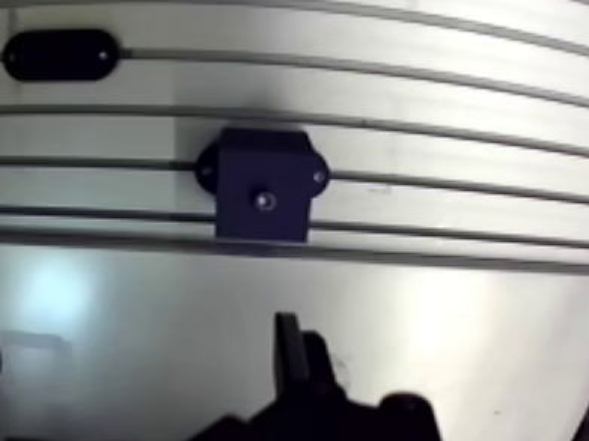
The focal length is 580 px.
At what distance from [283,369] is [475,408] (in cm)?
57.4

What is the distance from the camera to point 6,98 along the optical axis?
46.7 centimetres

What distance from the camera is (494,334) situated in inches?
23.42

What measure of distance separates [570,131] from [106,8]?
444 millimetres

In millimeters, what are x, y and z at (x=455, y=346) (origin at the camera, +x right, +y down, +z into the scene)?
(175, 133, 596)

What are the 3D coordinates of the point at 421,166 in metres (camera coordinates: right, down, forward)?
(0.117, -0.051, 0.525)

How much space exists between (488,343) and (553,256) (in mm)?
119

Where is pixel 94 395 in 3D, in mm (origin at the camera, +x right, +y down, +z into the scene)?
(-219, 192, 588)

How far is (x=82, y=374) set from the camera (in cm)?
57.6

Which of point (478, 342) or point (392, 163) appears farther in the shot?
point (478, 342)

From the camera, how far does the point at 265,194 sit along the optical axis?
44.4cm

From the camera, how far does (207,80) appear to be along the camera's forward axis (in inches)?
18.88

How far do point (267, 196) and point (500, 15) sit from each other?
268 millimetres

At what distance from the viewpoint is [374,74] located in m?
0.489

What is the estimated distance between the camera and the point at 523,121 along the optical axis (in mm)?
514

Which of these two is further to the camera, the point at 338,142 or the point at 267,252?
the point at 267,252

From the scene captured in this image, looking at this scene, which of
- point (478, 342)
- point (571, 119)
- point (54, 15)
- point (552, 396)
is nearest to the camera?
point (54, 15)

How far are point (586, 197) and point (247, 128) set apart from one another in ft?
1.176

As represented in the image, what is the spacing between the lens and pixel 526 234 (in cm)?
56.0

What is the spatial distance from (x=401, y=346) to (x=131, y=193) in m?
0.314

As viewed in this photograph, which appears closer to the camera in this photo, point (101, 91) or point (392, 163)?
point (101, 91)

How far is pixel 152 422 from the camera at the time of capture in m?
0.607

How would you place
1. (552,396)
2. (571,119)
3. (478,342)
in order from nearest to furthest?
(571,119) < (478,342) < (552,396)
